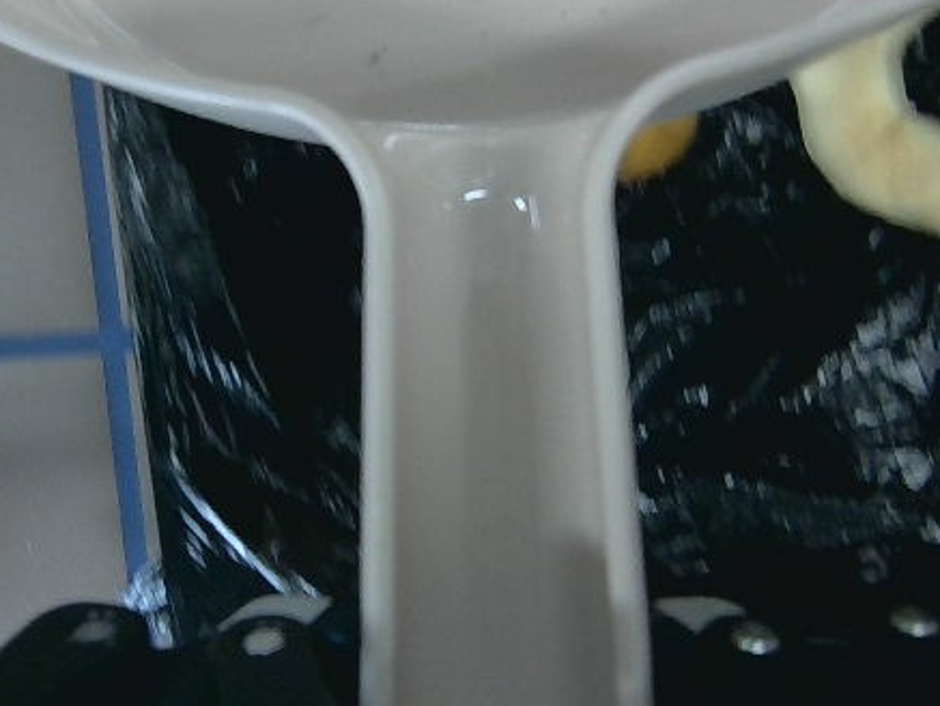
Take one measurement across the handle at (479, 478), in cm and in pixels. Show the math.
True size ~ 3.4 cm
Edge pixels: (364, 483), (633, 473)
Size in pixels = sqrt((633 - 364)**2 + (483 - 473)**2) = 269 px
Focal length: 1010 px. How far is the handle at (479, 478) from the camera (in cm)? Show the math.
Distance from the camera = focal length * true size / size in pixels = 1010 * 3.4 / 269 = 12.8 cm
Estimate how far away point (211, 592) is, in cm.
32.6
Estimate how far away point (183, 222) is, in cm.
31.3
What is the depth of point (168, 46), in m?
0.19
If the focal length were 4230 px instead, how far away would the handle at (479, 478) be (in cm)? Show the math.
Distance from the camera = focal length * true size / size in pixels = 4230 * 3.4 / 269 = 53.5 cm
